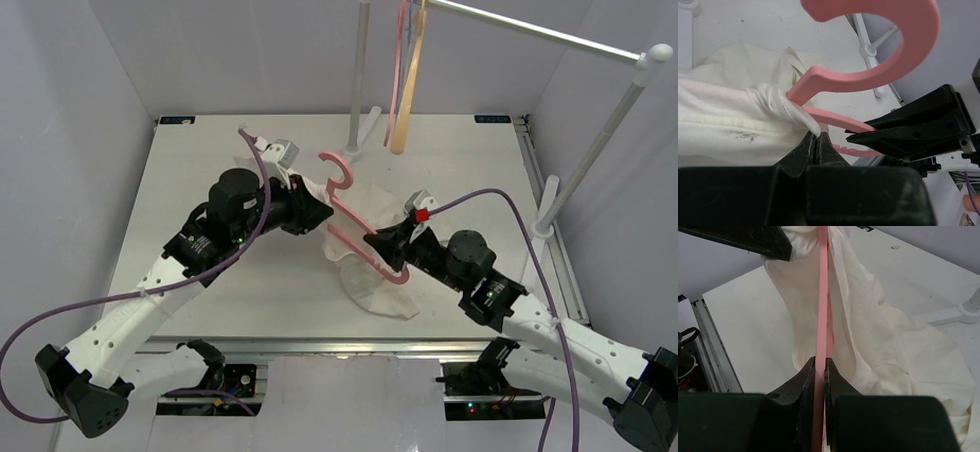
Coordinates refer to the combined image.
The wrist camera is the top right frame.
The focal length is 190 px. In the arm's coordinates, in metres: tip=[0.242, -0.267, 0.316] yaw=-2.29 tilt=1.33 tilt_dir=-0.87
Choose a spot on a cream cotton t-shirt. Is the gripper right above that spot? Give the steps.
Cream cotton t-shirt: at (729, 122)
Spot straight below the gripper: (748, 170)
Error right in the image ~ -0.064 m
Error up in the image ~ 0.006 m
Image right, in the arm's axes = (cos(yaw), sin(yaw)) = (cos(-2.29), sin(-2.29)) = (-0.659, -0.752)
Image up, in the arm's axes = (-sin(yaw), cos(yaw)) = (0.752, -0.659)
Move = error right * image right + error up * image up = -0.064 * (-0.659, -0.752) + 0.006 * (0.752, -0.659) = (0.047, 0.044) m
Goal = tip + move = (0.242, -0.267) + (0.047, 0.044) = (0.289, -0.223) m
Length of the move = sqrt(0.047**2 + 0.044**2) = 0.064 m
Lined up (within 0.02 m)? 0.064 >= 0.02, so no
